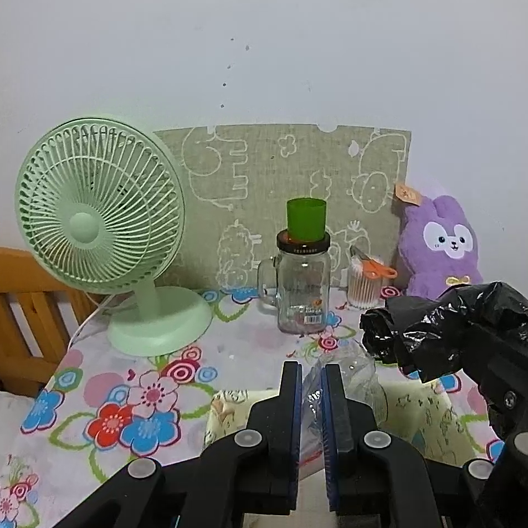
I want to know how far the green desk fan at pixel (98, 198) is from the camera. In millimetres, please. About 284 millimetres.
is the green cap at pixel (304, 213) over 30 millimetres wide Yes.
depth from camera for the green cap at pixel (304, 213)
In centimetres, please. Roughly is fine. It's 42 centimetres away.
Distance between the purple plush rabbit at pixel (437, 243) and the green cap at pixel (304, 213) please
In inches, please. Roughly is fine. approx 9 inches
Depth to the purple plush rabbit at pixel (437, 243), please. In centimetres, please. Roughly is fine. Its depth is about 49 centimetres.
